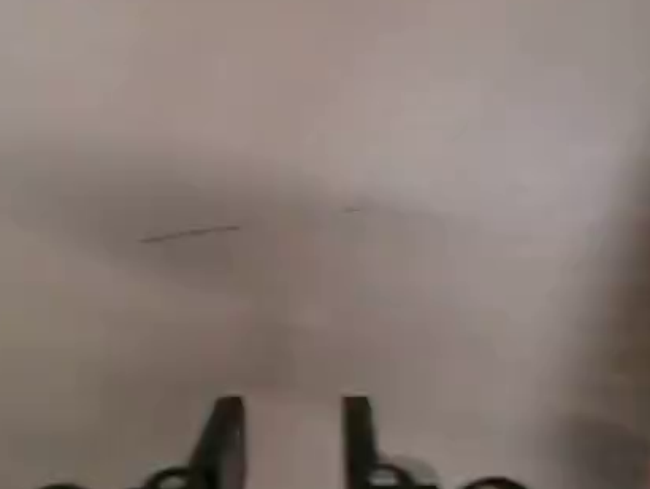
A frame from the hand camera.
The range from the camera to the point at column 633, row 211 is 22.9 centimeters.
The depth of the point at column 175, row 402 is 25.8 centimeters.
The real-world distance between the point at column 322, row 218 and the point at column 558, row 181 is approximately 9.2 centimeters.
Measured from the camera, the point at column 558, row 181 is 23.1 centimeters away.
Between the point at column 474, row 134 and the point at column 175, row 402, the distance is 16.2 centimeters.
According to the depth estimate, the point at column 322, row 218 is 24.4 centimeters from the camera.
